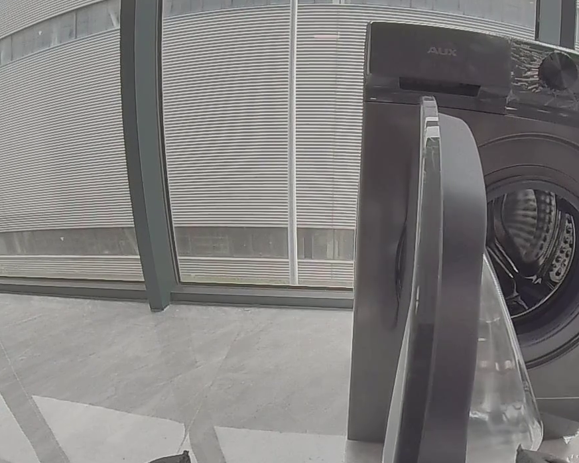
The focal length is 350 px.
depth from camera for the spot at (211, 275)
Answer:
1.50 m
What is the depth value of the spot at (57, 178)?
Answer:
1.47 m
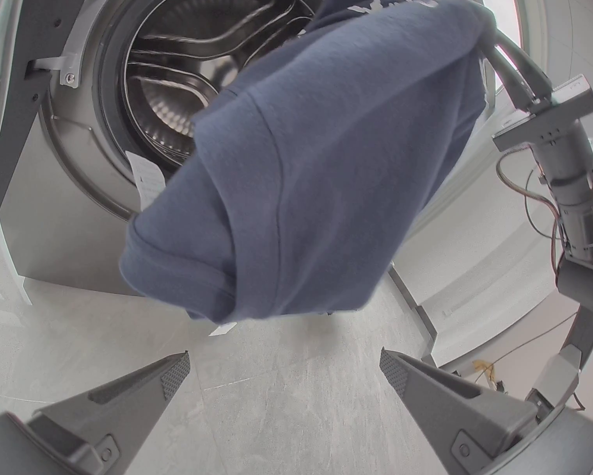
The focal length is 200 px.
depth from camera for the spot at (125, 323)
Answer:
0.32 m
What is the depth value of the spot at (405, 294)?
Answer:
2.16 m
